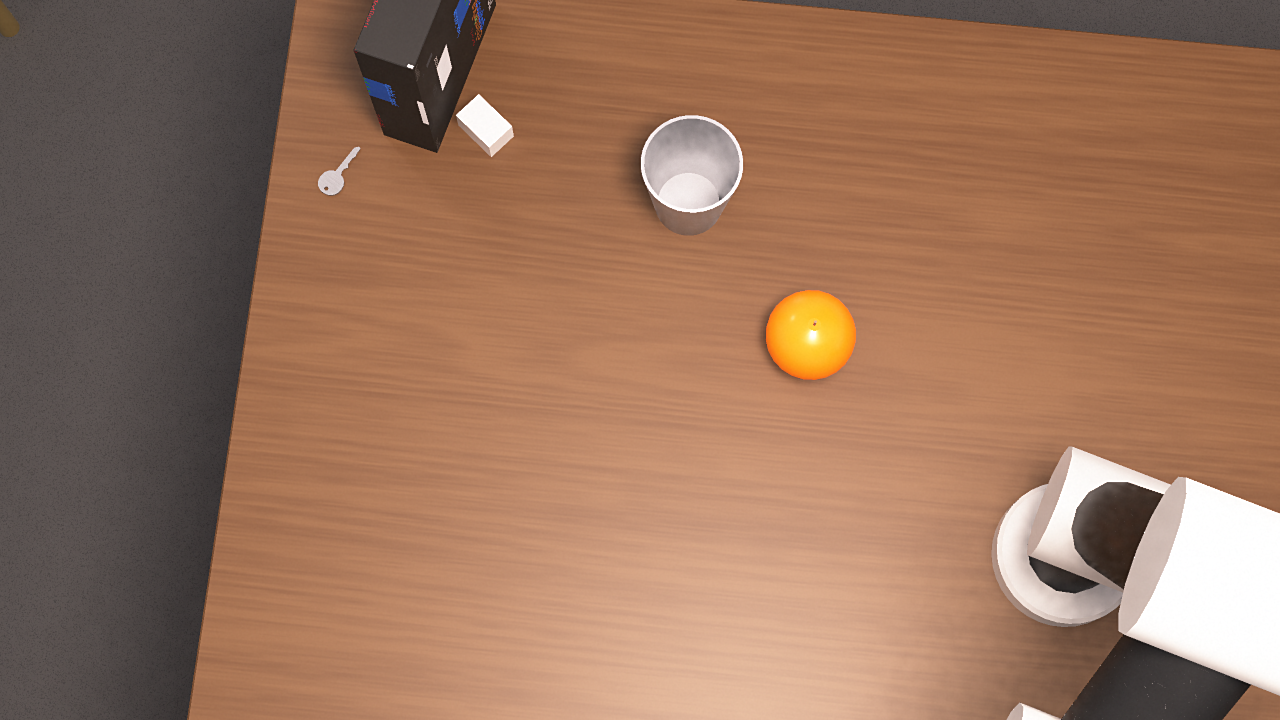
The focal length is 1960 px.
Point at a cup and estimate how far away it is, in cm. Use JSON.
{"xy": [691, 172], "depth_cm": 185.8}
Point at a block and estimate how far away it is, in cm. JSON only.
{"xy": [485, 125], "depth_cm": 184.5}
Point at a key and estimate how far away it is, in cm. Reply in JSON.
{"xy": [335, 177], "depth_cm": 185.8}
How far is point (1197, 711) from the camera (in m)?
1.13
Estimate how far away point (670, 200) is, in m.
1.85
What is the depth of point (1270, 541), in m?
1.07
